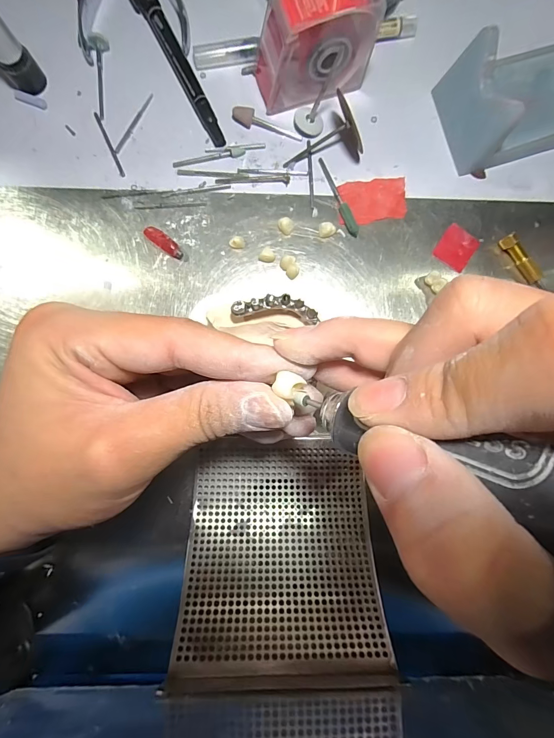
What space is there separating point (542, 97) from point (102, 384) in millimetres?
304

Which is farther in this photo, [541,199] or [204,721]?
[541,199]

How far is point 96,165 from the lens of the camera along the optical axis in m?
0.22

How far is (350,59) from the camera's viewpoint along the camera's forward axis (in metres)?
0.20

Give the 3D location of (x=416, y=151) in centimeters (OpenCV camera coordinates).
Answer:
(9.0, -14.0, 22.4)

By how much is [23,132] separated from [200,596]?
292 mm

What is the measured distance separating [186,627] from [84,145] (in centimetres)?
27.8

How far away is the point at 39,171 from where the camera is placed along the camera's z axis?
21.8cm

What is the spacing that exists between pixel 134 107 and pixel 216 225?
0.299 ft

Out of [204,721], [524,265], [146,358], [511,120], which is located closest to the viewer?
[146,358]

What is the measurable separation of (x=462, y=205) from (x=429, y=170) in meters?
0.03

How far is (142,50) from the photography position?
219mm

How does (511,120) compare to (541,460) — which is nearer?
(541,460)

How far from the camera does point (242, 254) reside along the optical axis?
217 mm

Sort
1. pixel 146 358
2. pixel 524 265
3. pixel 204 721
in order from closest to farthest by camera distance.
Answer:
pixel 146 358
pixel 204 721
pixel 524 265

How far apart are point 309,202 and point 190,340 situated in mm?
149

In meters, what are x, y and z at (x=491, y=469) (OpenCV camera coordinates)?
(0.045, 0.021, 0.072)

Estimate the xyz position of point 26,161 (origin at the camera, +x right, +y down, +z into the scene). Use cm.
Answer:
(-15.7, -13.0, 21.8)

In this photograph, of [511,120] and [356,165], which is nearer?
[511,120]

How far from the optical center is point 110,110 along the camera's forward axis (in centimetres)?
21.8

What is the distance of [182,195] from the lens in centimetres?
21.7

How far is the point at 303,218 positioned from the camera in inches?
8.59

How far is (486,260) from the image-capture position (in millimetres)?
220
